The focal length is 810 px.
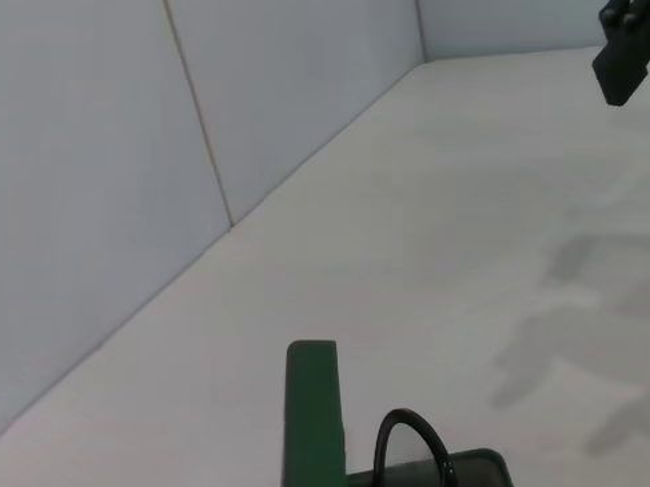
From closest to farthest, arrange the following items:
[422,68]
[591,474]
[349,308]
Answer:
[591,474] → [349,308] → [422,68]

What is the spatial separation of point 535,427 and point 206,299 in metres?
0.22

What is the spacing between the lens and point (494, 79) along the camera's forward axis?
2.418 feet

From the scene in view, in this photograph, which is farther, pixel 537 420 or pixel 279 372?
pixel 279 372

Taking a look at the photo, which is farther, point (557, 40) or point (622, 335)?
point (557, 40)

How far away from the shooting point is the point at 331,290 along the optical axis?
449mm

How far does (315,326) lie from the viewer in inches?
16.55

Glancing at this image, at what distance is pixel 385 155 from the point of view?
61.8 cm

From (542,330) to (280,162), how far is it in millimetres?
279

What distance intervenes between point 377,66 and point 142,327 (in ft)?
1.26

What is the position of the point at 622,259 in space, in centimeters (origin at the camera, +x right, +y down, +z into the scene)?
(15.2, 0.8, 41.6)

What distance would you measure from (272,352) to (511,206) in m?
0.18

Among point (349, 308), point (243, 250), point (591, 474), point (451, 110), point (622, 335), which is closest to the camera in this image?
point (591, 474)

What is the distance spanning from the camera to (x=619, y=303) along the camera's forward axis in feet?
1.25

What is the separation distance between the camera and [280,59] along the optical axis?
1.943ft

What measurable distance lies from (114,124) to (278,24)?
189 millimetres

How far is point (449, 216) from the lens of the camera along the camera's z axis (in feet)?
1.64

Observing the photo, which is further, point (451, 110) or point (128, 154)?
point (451, 110)

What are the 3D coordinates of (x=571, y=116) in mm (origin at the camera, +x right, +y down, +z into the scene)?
(186, -96, 610)

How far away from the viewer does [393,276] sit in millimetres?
449

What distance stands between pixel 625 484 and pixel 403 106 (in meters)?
0.48

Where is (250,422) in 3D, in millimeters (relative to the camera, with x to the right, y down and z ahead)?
(-33, 79, 361)

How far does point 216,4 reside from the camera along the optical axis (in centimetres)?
52.1
